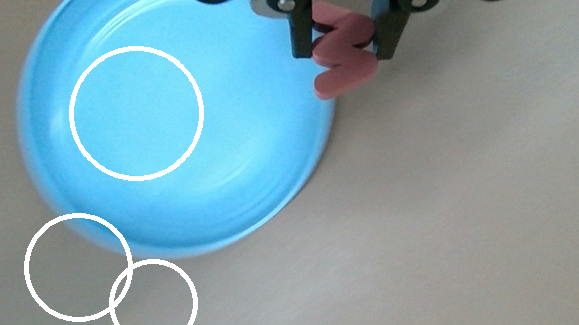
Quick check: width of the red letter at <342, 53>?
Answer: 2.1 cm
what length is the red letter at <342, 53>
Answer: 3.2 cm
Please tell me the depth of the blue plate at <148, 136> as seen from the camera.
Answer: 27.5 cm
